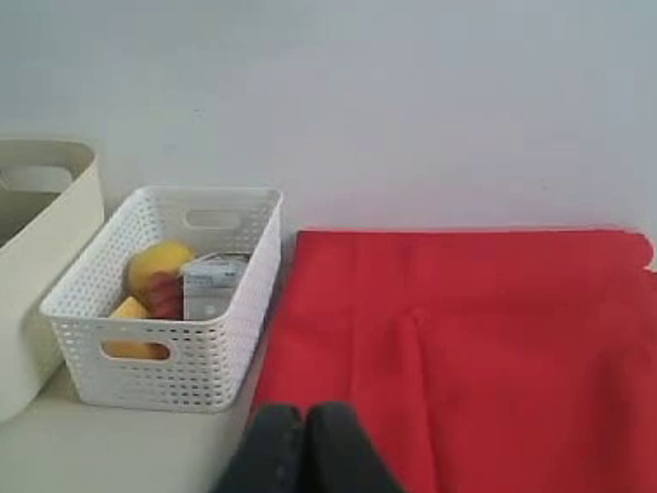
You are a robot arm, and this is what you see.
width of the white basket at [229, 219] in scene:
17.3 cm
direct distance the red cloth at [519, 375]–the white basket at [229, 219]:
30.8 cm
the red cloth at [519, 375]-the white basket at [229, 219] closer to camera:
the red cloth
